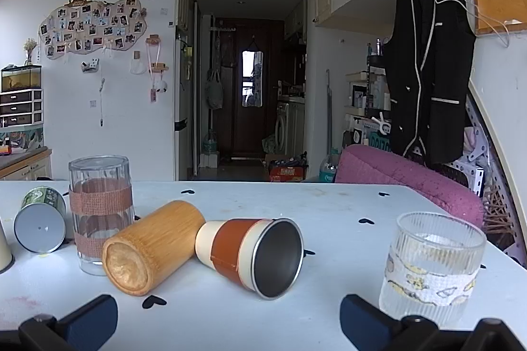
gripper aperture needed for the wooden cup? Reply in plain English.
Somewhere near 6.6 cm.
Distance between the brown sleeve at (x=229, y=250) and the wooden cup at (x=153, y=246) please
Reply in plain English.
I'd say 7.6 cm.
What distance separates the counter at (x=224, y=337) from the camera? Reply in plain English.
Maybe 29.7 cm.
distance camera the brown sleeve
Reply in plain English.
Estimated at 35.1 cm.
